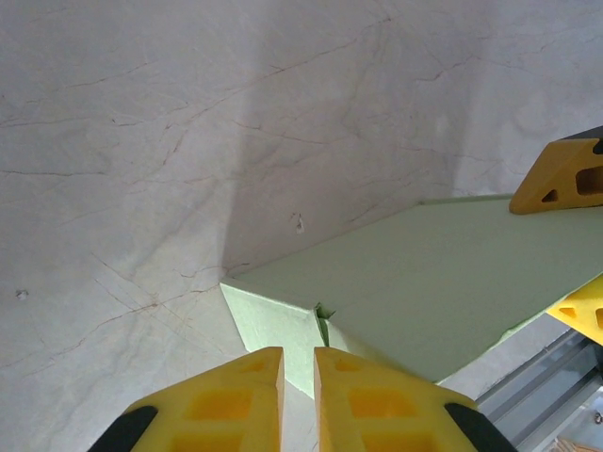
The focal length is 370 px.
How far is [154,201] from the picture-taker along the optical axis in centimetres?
18.2

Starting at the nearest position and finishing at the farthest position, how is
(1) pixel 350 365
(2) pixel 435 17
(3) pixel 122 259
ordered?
(1) pixel 350 365 < (3) pixel 122 259 < (2) pixel 435 17

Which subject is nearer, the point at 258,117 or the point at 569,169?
the point at 569,169

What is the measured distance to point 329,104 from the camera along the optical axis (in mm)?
228

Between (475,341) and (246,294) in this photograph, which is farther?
(246,294)

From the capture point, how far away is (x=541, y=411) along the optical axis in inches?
11.84

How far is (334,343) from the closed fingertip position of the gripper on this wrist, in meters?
0.019

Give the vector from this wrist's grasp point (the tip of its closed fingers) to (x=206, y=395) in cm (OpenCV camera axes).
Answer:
(-1.8, -0.3, -2.3)

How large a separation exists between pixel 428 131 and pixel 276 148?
0.391ft

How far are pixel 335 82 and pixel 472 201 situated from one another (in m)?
0.110

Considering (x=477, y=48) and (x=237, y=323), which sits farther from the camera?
(x=477, y=48)

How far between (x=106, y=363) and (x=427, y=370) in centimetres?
15.1

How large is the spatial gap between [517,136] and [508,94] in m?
0.035

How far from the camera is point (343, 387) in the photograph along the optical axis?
0.069 metres

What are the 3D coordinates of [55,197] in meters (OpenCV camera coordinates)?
(-0.108, -0.013, 0.164)

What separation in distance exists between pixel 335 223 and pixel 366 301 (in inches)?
4.44

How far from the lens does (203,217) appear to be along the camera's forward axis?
0.629ft

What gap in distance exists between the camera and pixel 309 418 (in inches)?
8.33

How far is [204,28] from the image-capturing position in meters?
0.197

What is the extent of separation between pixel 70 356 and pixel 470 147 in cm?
28.7

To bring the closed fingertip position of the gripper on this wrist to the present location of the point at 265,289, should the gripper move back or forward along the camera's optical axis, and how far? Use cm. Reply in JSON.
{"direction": "forward", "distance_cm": 5.9}

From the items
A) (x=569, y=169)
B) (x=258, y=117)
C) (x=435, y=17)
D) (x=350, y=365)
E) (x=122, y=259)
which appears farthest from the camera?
(x=435, y=17)

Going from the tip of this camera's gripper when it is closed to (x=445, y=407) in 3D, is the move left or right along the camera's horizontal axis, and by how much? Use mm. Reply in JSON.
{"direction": "right", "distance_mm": 24}

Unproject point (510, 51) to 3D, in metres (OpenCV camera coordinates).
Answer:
(0.180, -0.148, 0.308)

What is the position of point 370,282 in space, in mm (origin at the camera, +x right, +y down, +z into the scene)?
(26, 20, 131)

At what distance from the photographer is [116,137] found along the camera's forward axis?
176mm

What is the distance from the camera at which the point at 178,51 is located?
19.1 cm
